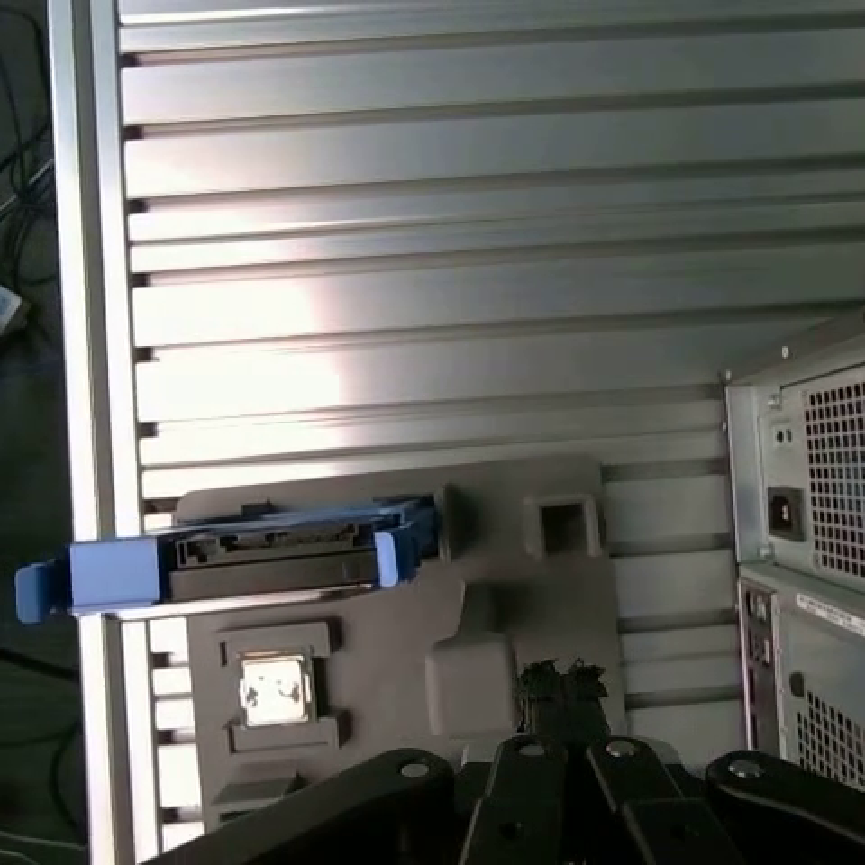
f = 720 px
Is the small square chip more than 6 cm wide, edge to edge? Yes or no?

no

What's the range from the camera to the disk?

21.5 cm

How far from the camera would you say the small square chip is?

34.6 cm

